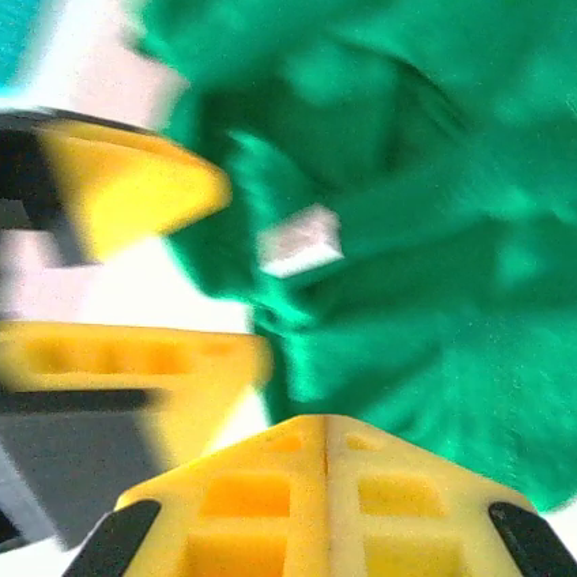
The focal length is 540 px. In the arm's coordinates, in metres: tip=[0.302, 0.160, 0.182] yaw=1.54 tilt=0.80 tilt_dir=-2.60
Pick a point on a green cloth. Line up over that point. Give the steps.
Green cloth: at (539, 151)
Going straight down, the gripper lands at: (472, 396)
Error right in the picture ≈ 0.025 m
Error up in the picture ≈ 0.092 m
Picture right, in the arm's axes = (cos(yaw), sin(yaw)) = (cos(1.54), sin(1.54)) = (0.031, 1.000)
Picture up, in the arm's axes = (-sin(yaw), cos(yaw)) = (-1.000, 0.031)
Move = error right × picture right + error up × picture up = 0.025 × (0.031, 1.000) + 0.092 × (-1.000, 0.031) = (-0.091, 0.028) m
New position = tip + move = (0.302, 0.160) + (-0.091, 0.028) = (0.211, 0.188) m
Length of the move = √((-0.091)² + 0.028²) = 0.095 m
Lined up to begin with (within 0.02 m)? 0.095 ≥ 0.02, so no
